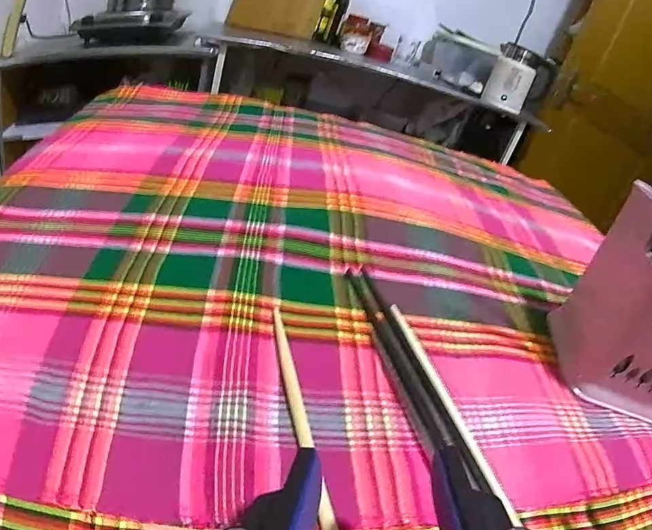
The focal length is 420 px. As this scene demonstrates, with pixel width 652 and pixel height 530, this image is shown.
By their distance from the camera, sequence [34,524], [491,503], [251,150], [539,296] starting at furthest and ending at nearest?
[251,150] > [539,296] > [34,524] > [491,503]

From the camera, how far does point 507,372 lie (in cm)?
23.8

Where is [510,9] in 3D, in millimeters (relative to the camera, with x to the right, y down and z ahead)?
(702, -1119, 1390)

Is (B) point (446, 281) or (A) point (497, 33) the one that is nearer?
(B) point (446, 281)

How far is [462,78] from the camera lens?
1365 millimetres

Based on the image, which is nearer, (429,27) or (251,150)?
(251,150)

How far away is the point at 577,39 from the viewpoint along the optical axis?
116.1 centimetres

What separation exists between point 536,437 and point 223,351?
0.179m

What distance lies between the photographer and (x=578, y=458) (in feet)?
0.627

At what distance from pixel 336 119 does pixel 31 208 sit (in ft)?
1.378

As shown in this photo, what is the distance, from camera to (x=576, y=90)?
4.182ft

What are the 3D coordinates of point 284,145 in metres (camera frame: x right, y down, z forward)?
(-0.046, -0.132, 0.445)

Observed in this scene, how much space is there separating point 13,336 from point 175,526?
0.137 meters

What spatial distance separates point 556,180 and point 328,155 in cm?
144.4

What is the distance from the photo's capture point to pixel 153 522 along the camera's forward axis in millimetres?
128

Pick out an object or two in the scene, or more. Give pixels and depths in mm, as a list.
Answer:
- plaid tablecloth (110, 360): 183 mm

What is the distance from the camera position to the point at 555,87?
126.8 centimetres

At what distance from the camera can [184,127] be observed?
43.9 cm
